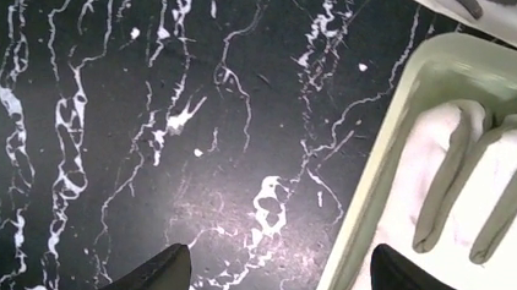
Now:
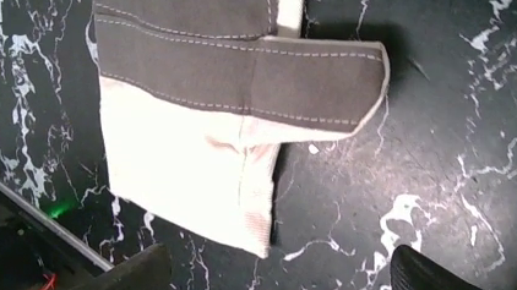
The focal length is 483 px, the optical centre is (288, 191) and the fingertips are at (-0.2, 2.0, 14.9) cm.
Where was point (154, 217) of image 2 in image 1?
[60, 239]
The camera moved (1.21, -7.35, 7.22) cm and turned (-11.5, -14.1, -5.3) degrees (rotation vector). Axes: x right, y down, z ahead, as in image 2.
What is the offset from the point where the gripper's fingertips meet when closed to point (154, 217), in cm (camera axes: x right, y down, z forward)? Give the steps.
Same point in image 1: (60, 239)
Lens distortion: small
Corrected for the turn = (60, 239) rotated by (11.5, 14.1, 5.3) degrees = (193, 127)
Parallax in y = 127 − 217 = -90 px
Pixels from centre = 127 − 191 = -64 px
Depth = (focal length × move down − pixels from centre × move ahead) ÷ parallax = (483 × (-7.35) − (-64) × 7.22) ÷ (-90) = (-3550.05 − (-462.08)) ÷ (-90) = -3087.97 ÷ (-90) = 34.3 cm
Right of the camera = (x − centre x) × depth ÷ focal length = (154 − 288) × 34.3 ÷ 483 = -9.5 cm
Down from the camera = (y − centre y) × depth ÷ focal length = (217 − 191) × 34.3 ÷ 483 = 1.8 cm
Offset = (right, down, depth) − fingertips = (-9.5, 1.8, 34.3) − (-0.2, 2.0, 14.9) = (-9.3, -0.2, 19.4) cm
Between the fingers? no
